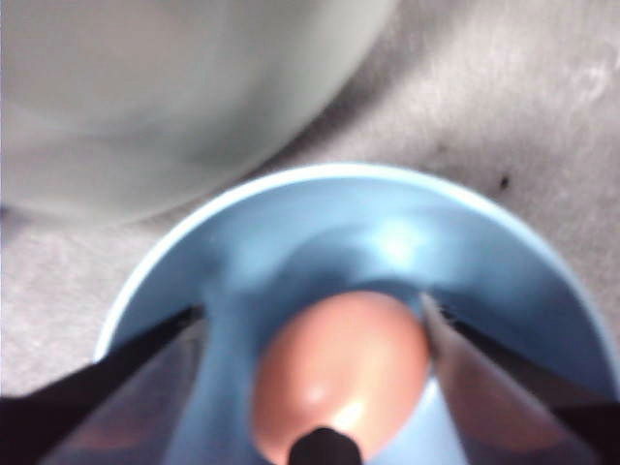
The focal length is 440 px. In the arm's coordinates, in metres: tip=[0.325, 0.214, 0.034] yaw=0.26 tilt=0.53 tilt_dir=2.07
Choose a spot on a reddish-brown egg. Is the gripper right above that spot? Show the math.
Reddish-brown egg: at (339, 373)
Where the gripper would land: (317, 315)
Offset right in the picture: about 0.009 m
Offset up in the picture: about -0.013 m
Picture right, in the arm's axes = (cos(yaw), sin(yaw)) = (cos(0.26), sin(0.26)) = (0.966, 0.257)
Picture up, in the arm's axes = (-sin(yaw), cos(yaw)) = (-0.257, 0.966)
Move = offset right * picture right + offset up * picture up = 0.009 * (0.966, 0.257) + (-0.013) * (-0.257, 0.966) = (0.012, -0.010) m
New position = tip + move = (0.325, 0.214) + (0.012, -0.010) = (0.337, 0.204) m
Distance to move = sqrt(0.012^2 + (-0.010)^2) = 0.016 m
Lined up (within 0.02 m)? 0.016 < 0.02, so yes
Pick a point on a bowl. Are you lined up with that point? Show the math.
Bowl: at (321, 193)
Where the gripper would land: (317, 315)
Offset right in the picture: about 0.005 m
Offset up in the picture: about 0.031 m
Picture right, in the arm's axes = (cos(yaw), sin(yaw)) = (cos(0.26), sin(0.26)) = (0.966, 0.257)
Picture up, in the arm's axes = (-sin(yaw), cos(yaw)) = (-0.257, 0.966)
Move = offset right * picture right + offset up * picture up = 0.005 * (0.966, 0.257) + 0.031 * (-0.257, 0.966) = (-0.003, 0.031) m
New position = tip + move = (0.325, 0.214) + (-0.003, 0.031) = (0.322, 0.245) m
Distance to move = sqrt((-0.003)^2 + 0.031^2) = 0.031 m
Lined up (within 0.02 m)? 0.031 >= 0.02, so no
